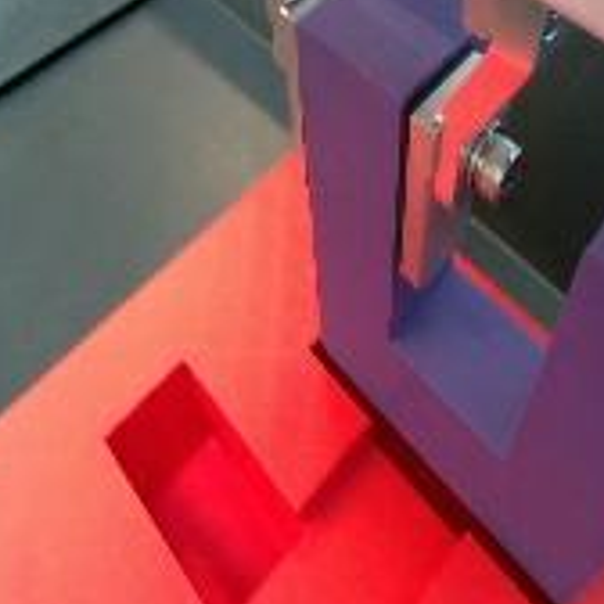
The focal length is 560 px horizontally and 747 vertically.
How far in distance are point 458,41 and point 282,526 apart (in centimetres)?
14.9

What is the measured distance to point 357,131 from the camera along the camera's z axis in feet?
0.41

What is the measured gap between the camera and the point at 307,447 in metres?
0.19

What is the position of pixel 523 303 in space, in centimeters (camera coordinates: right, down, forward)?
(10.8, 0.1, 26.6)

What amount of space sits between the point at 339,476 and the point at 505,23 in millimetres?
126

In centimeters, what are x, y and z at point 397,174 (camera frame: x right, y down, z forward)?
(2.1, -2.1, 12.3)

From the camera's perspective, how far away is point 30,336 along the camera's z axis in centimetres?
28.7

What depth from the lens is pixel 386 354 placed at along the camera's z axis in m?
0.17

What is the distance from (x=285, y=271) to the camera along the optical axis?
0.728 ft

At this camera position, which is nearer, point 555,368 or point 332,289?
point 555,368

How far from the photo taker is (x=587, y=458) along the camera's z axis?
0.386ft

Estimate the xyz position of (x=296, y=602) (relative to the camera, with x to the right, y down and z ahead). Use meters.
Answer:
(-0.001, 0.070, 0.174)

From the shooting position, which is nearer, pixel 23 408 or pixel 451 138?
pixel 451 138

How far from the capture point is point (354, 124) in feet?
0.41

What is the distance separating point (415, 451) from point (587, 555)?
6.4 cm

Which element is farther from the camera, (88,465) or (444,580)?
(88,465)

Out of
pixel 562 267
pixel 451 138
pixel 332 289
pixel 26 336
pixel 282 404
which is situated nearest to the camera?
pixel 451 138

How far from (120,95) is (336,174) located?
0.880 feet

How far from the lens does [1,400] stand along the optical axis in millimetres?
271

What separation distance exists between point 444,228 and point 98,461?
12.9 cm

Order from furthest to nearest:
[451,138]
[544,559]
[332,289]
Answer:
[332,289]
[544,559]
[451,138]

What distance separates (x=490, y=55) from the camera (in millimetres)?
102
